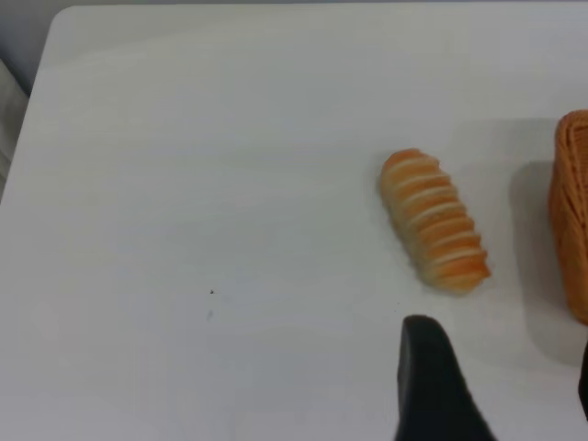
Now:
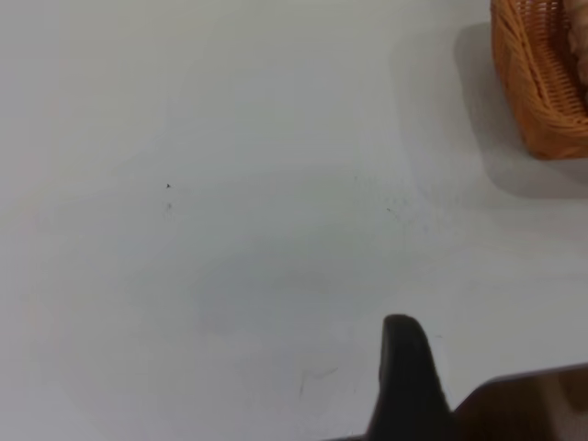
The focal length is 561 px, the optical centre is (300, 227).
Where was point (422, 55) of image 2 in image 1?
[477, 189]
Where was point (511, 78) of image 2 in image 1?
[566, 245]
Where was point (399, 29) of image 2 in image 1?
[457, 157]
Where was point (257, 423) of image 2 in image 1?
out of view
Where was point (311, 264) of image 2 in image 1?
[340, 404]
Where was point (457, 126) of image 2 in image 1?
[504, 273]
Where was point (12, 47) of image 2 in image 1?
[78, 124]
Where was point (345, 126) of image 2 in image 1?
[391, 256]
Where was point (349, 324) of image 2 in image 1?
out of view
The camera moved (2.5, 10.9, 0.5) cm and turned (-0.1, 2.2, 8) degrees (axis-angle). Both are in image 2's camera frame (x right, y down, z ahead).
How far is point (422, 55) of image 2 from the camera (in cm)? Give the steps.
In image 1: (477, 189)
Lens distortion: small
Without the rotation = (477, 189) rotated by (0.1, -2.2, -8) degrees = (447, 166)
Disparity in y = 166 - 55 = 111 px
Pixels from centre = 166 - 227 = -61 px
Depth = (focal length * move down - pixels from centre * move ahead) / disparity = (561 * 10.9 - (-61) * 0.5) / 111 = (6114.9 - (-30.5)) / 111 = 6145.4 / 111 = 55.4 cm
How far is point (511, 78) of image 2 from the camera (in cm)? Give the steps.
In image 1: (566, 245)
Lens distortion: small
Without the rotation = (566, 245) rotated by (0.1, -2.2, -8) degrees = (540, 209)
Disparity in y = 209 - 78 = 131 px
Pixels from centre = 209 - 227 = -18 px
Depth = (focal length * move down - pixels from centre * move ahead) / disparity = (561 * 10.9 - (-18) * 0.5) / 131 = (6114.9 - (-9)) / 131 = 6123.9 / 131 = 46.7 cm
